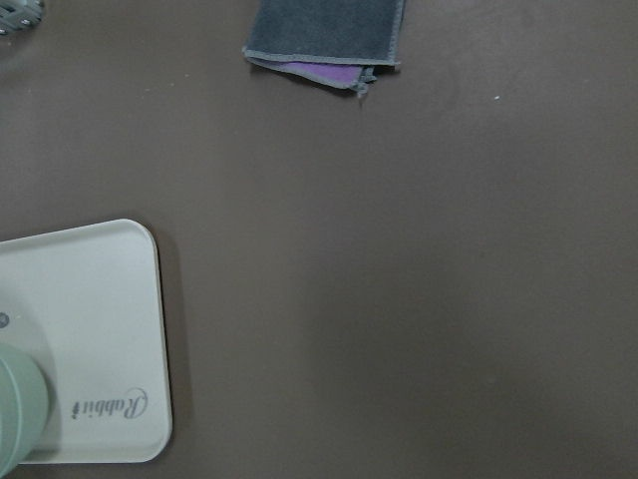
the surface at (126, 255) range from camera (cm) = 44
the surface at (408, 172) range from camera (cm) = 37
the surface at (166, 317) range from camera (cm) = 43
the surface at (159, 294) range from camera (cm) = 43
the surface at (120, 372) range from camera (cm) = 43
